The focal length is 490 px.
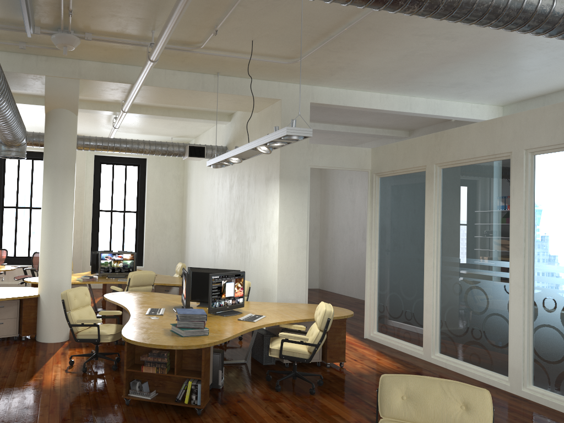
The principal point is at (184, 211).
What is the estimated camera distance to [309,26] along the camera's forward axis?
609 cm

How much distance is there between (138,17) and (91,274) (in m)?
6.58

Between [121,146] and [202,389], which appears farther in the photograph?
[121,146]

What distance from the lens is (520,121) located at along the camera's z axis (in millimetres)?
5945

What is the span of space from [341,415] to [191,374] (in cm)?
160

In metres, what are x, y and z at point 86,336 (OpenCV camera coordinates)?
(-1.25, 1.60, 6.23)

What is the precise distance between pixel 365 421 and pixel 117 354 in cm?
355

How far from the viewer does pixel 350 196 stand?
14.5 metres

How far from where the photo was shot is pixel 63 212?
7.79 meters

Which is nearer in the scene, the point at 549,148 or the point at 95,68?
the point at 549,148

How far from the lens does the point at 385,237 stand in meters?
8.45

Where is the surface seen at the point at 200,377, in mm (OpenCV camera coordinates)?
(165, 1670, 4929)

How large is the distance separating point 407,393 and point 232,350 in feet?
15.7

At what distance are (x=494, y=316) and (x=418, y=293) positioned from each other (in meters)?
1.38

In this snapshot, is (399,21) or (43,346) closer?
(399,21)

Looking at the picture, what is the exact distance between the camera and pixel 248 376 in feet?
20.5

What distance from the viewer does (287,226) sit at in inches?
330

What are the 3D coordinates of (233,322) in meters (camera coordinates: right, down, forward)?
(0.60, 1.35, 5.96)

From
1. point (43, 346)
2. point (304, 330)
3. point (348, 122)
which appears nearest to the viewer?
point (304, 330)

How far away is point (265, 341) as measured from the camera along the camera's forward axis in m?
6.82

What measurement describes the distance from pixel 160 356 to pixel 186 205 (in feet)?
32.0

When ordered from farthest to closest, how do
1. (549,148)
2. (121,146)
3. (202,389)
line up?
1. (121,146)
2. (549,148)
3. (202,389)

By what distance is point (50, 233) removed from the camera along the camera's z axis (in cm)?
773
